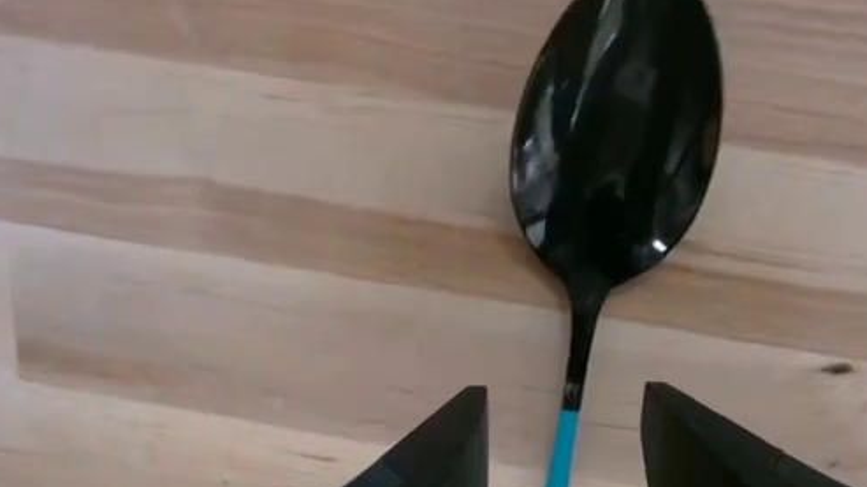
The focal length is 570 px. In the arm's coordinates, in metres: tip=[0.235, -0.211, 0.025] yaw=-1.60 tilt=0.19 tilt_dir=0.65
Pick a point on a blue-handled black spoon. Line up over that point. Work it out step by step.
Blue-handled black spoon: at (609, 150)
Spot straight below the gripper: (565, 359)
Offset right in the picture ≈ 0.008 m
Offset up in the picture ≈ 0.048 m
Picture right, in the arm's axes = (cos(yaw), sin(yaw)) = (cos(-1.60), sin(-1.60)) = (-0.029, -1.000)
Picture up, in the arm's axes = (-sin(yaw), cos(yaw)) = (1.000, -0.029)
Move = offset right · picture right + offset up · picture up = 0.008 · (-0.029, -1.000) + 0.048 · (1.000, -0.029) = (0.048, -0.009) m
Target = tip + move = (0.235, -0.211) + (0.048, -0.009) = (0.283, -0.220) m
Distance to move = √(0.048² + (-0.009)²) = 0.049 m
Lined up before the move (within 0.02 m)? 0.049 ≥ 0.02, so no
